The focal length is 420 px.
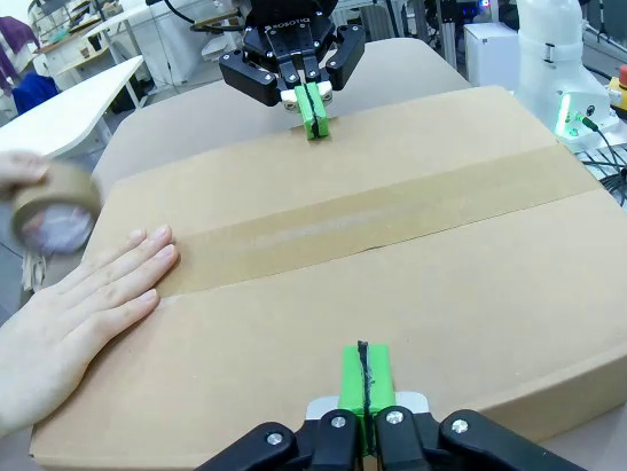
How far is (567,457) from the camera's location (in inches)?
7.75

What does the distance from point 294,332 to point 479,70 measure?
6.464 feet

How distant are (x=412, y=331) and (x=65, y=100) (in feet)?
4.52

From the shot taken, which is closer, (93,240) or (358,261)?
(358,261)

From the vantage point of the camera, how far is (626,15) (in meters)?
2.33

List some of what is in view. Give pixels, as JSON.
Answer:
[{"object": "tape roll", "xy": [54, 193]}]

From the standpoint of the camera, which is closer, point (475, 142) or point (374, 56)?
point (475, 142)

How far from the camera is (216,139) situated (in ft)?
1.88

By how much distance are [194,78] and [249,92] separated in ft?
12.21

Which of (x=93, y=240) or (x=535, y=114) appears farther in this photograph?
(x=535, y=114)

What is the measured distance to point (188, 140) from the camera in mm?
597

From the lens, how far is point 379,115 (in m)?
0.31

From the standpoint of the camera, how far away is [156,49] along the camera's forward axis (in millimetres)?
3100

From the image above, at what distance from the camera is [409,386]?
0.16m

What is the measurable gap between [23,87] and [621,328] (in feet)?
12.47

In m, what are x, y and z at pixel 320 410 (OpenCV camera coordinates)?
(0.002, 0.050, 0.112)

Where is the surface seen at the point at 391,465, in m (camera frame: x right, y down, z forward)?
(0.017, 0.052, 0.083)

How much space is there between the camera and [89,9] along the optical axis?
3.47 m
